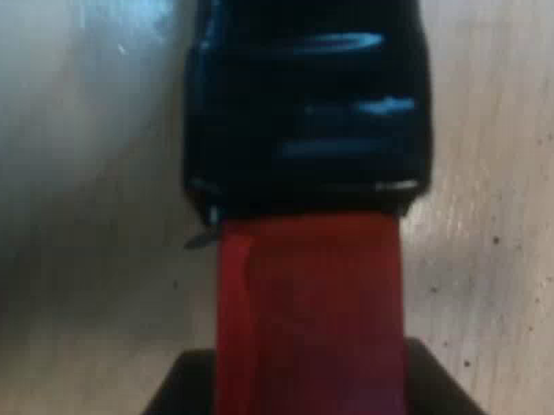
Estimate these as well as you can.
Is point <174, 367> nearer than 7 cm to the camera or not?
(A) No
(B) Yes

(A)

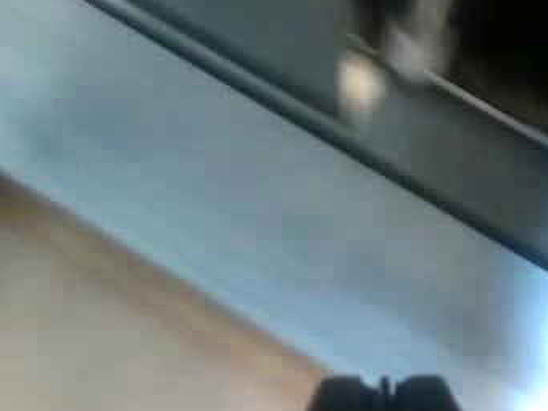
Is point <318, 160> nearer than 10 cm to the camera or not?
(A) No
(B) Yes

(A)

